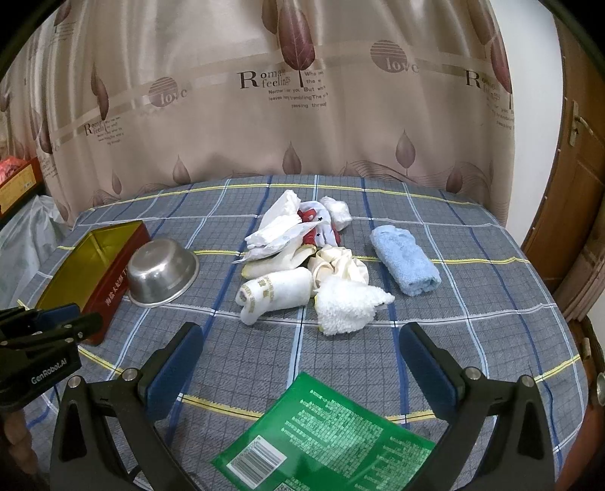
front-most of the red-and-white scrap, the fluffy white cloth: The fluffy white cloth.
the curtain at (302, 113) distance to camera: 41.5 cm.
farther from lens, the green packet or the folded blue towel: The folded blue towel.
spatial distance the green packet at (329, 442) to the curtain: 50.9 cm.
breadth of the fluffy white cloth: 6.0 cm.
